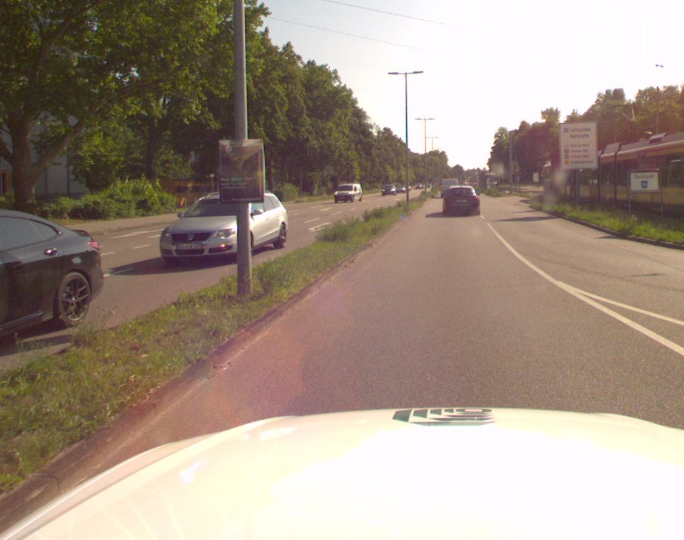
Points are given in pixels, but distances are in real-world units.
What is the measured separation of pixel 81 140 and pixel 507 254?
34.0m

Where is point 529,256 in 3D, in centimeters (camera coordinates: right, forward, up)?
(394, 1229, 25)

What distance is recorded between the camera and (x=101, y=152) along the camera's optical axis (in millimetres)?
41172

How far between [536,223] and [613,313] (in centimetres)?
1692

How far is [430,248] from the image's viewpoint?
14.6 meters

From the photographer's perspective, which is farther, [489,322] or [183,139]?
[183,139]

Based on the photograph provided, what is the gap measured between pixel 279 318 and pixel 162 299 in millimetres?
2519

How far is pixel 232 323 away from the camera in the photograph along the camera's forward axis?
6.46m

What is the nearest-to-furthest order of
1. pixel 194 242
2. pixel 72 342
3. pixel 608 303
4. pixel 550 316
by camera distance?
pixel 72 342
pixel 550 316
pixel 608 303
pixel 194 242

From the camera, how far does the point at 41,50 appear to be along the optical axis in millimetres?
35366

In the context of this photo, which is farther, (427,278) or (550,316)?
(427,278)

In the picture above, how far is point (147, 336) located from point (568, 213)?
22611 mm

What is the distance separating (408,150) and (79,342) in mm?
34132

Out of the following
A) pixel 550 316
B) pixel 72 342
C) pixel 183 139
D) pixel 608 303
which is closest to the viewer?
pixel 72 342

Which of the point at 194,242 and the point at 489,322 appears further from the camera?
the point at 194,242

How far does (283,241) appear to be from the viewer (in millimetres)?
16109

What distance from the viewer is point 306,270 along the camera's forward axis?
1029cm

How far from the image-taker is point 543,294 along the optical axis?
7953mm

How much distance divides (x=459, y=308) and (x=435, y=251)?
6582 mm

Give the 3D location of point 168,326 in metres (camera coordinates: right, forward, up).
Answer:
(-1.70, 6.64, -0.53)

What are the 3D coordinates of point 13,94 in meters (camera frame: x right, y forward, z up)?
(-14.23, 28.33, 7.76)

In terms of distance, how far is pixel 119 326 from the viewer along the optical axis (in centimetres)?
655

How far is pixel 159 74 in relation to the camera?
3272 centimetres
